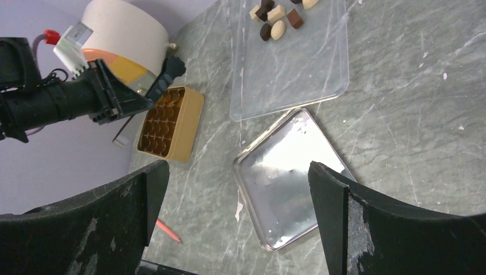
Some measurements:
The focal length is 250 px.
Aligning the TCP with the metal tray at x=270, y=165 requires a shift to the right.
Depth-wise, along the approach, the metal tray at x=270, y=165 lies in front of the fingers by 16 cm.
